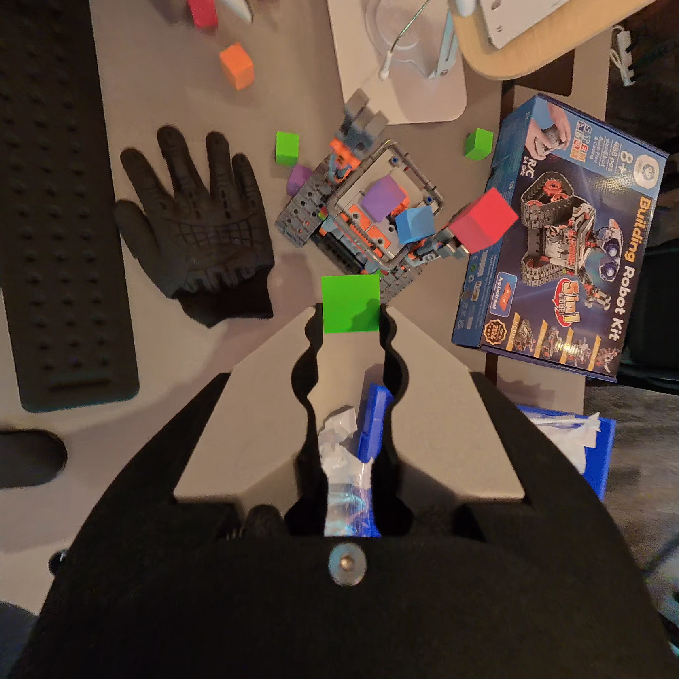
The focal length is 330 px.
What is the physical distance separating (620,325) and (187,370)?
566mm

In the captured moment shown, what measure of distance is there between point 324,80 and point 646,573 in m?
2.999

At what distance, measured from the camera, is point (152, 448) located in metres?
0.073

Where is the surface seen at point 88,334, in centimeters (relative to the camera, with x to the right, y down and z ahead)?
(-25.9, -0.5, 34.9)

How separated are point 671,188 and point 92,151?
2340 mm

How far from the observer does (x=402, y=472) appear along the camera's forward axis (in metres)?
0.071

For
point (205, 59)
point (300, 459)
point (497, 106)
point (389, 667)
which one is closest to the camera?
point (389, 667)

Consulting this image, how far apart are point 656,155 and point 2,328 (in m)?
0.819

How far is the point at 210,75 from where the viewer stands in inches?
14.65

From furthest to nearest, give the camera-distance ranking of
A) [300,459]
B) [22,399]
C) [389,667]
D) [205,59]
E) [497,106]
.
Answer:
[497,106]
[205,59]
[22,399]
[300,459]
[389,667]

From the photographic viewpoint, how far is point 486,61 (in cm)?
26.1

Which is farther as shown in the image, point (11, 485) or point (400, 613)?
point (11, 485)

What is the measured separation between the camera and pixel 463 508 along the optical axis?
0.202 feet

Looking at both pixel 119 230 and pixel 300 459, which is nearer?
pixel 300 459

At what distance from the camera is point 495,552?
1.97 inches

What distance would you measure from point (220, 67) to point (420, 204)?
283mm

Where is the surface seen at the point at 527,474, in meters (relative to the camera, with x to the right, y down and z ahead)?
(0.039, 0.028, 0.065)

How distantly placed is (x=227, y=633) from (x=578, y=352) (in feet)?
1.652

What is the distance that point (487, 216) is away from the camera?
0.199m

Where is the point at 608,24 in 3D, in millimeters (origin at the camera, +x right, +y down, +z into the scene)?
(190, -221, 222)

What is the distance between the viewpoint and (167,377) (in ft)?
1.263

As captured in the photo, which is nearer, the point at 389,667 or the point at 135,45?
the point at 389,667

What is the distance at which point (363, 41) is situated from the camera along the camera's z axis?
1.305 feet
